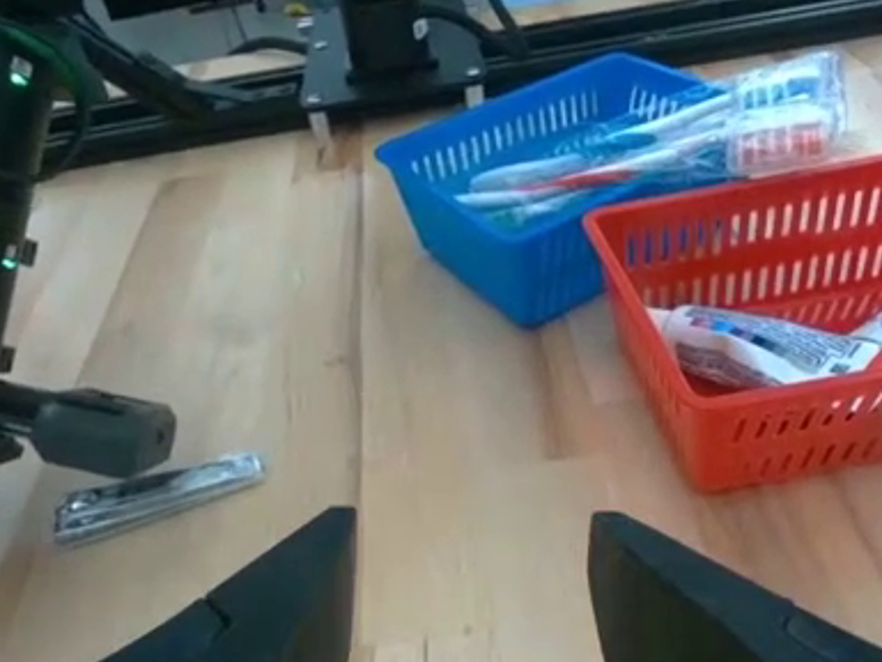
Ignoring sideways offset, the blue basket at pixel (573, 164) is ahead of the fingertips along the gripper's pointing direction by 25 centimeters.
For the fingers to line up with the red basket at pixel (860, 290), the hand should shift 18 centimeters right.
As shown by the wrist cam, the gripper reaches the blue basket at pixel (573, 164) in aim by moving up.
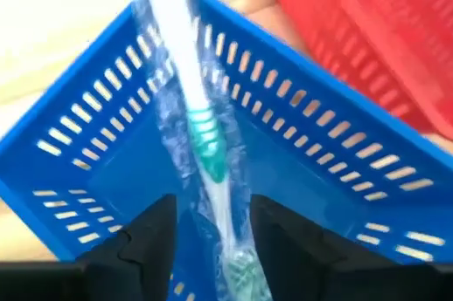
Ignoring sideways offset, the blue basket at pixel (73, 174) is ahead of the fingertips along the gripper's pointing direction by 4 centimeters.
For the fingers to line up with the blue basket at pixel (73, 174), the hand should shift 7 centimeters left.
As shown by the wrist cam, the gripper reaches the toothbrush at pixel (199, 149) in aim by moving up.
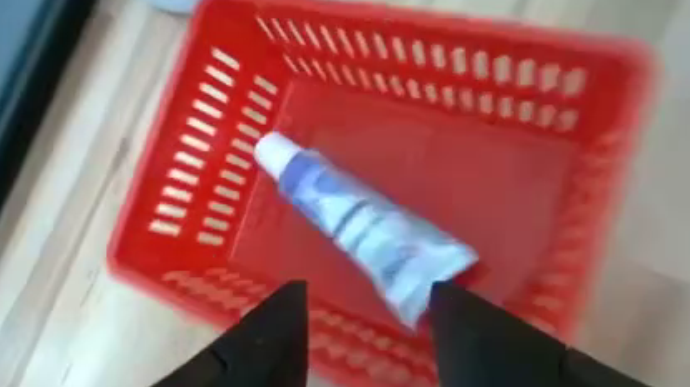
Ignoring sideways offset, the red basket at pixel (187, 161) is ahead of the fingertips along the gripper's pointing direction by 11 centimeters.
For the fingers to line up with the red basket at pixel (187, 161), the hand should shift 6 centimeters left.
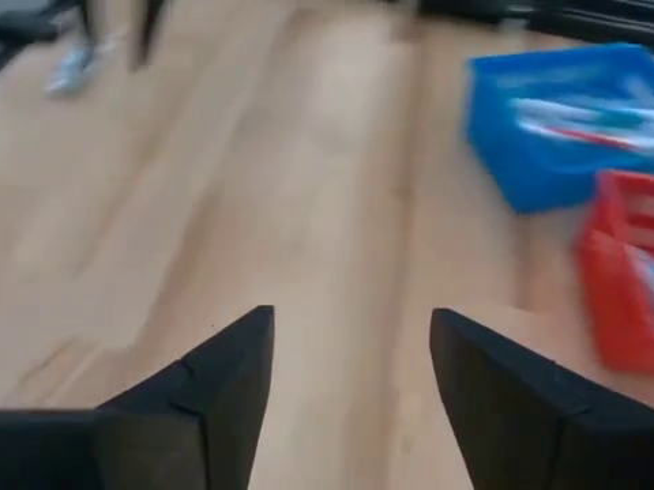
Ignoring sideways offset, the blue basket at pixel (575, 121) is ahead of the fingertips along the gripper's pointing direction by 22 centimeters.
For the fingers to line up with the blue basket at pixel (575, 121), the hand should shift 16 centimeters right.
